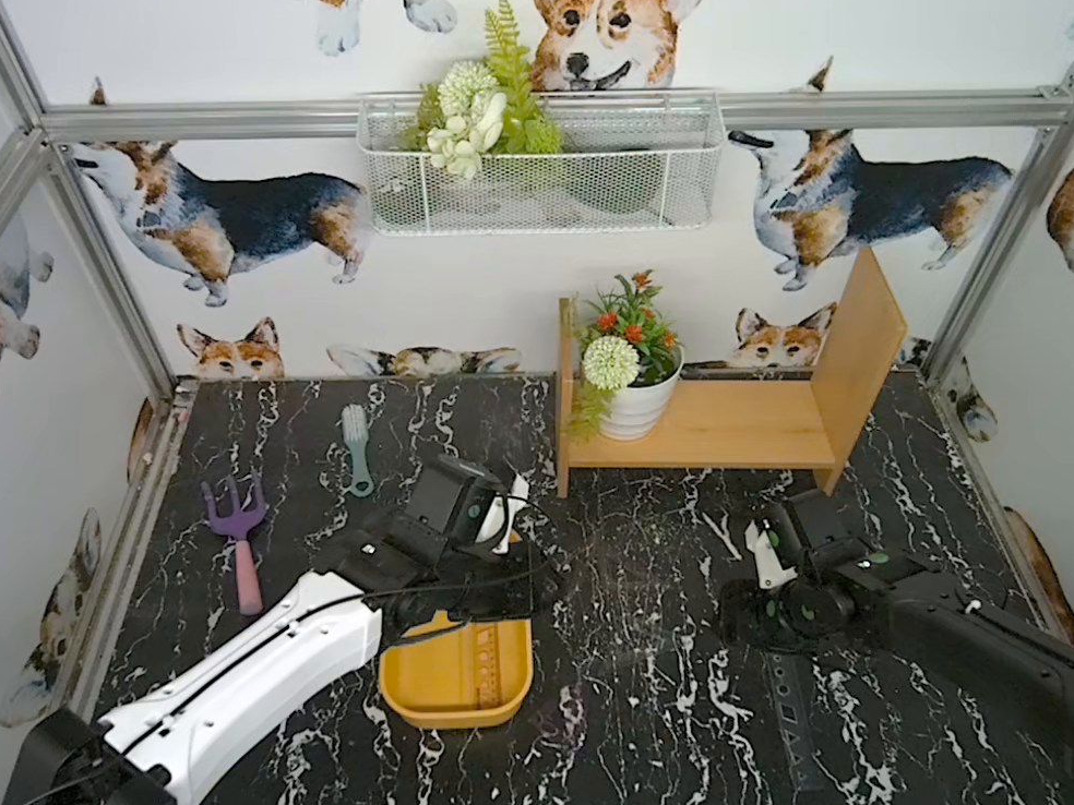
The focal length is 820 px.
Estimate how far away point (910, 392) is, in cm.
123.3
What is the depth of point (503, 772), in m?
0.86
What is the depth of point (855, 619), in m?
0.66
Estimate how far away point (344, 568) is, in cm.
58.3
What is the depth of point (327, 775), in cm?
87.0
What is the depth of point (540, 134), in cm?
83.6
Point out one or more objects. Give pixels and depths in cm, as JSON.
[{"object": "wooden shelf", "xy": [712, 423], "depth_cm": 107.9}, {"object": "teal cleaning brush", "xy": [355, 420], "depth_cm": 118.0}, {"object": "white potted plant", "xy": [637, 408], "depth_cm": 98.8}, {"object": "purple pink garden fork", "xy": [239, 517], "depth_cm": 108.1}, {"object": "green fern white flowers", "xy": [477, 111], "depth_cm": 80.3}]
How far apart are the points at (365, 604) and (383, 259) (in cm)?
67.4
